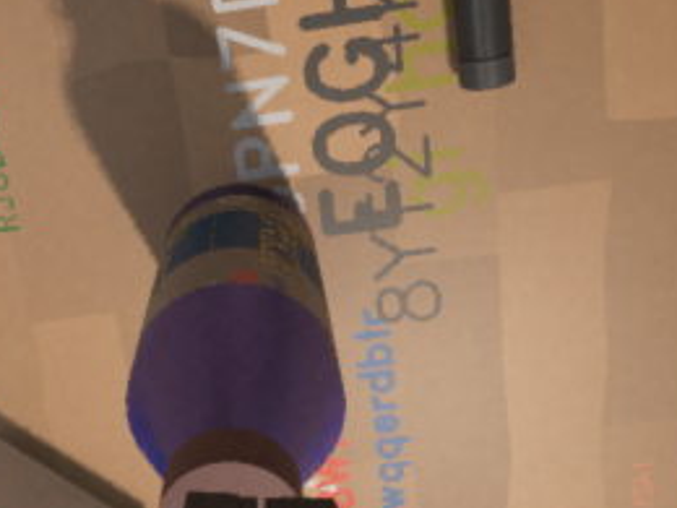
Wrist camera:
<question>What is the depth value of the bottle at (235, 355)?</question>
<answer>Roughly 20.9 centimeters.</answer>
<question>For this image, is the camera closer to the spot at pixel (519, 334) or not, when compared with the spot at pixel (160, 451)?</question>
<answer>No</answer>
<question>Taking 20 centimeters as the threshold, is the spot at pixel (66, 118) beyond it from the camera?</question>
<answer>Yes</answer>
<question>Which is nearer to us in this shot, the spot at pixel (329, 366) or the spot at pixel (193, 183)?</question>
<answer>Going with the spot at pixel (329, 366).</answer>
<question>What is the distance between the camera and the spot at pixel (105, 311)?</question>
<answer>The spot at pixel (105, 311) sits about 33.3 centimeters away.</answer>
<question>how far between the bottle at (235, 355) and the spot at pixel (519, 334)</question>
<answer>Best guess: 16.7 centimeters.</answer>
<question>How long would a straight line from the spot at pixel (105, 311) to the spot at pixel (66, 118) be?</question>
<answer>About 7.3 centimeters apart.</answer>
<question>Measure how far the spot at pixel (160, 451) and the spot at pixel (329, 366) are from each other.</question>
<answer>That's roughly 4.6 centimeters.</answer>
